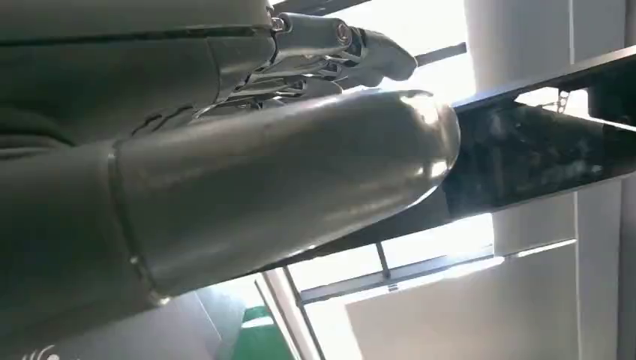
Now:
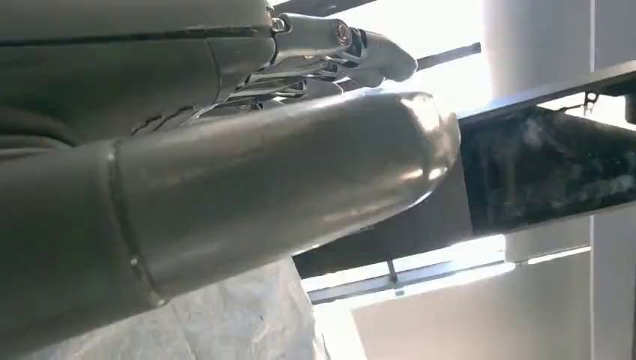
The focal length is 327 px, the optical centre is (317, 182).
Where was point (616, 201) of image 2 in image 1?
[573, 184]
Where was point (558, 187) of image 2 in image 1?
[521, 173]
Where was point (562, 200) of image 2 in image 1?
[525, 185]
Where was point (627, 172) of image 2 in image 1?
[580, 158]
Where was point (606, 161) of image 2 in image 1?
[561, 149]
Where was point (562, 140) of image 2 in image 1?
[523, 131]
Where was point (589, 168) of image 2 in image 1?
[547, 155]
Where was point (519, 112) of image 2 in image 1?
[484, 106]
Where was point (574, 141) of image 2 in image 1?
[534, 131]
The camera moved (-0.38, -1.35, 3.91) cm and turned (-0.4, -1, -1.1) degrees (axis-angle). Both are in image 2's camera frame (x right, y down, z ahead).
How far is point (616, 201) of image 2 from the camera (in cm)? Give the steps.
In image 1: (573, 184)
Lens distortion: small
Corrected for the turn = (573, 184) rotated by (0.4, 1, 1.1) degrees = (582, 187)
Disparity in x = 582 - 616 = -34 px
Pixels from centre = 582 - 317 = 265 px
Depth = (focal length * move right - pixels from centre * move ahead) / disparity = (327 * (-0.38) - 265 * 3.91) / (-34) = (-124.26 - 1036.15) / (-34) = -1160.41 / (-34) = 34.1 cm
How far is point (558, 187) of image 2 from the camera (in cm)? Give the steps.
In image 1: (521, 173)
Lens distortion: small
Corrected for the turn = (521, 173) rotated by (0.4, 1, 1.1) degrees = (529, 175)
Disparity in x = 529 - 558 = -29 px
Pixels from centre = 529 - 317 = 212 px
Depth = (focal length * move right - pixels from centre * move ahead) / disparity = (327 * (-0.38) - 212 * 3.91) / (-29) = (-124.26 - 828.92) / (-29) = -953.18 / (-29) = 32.9 cm
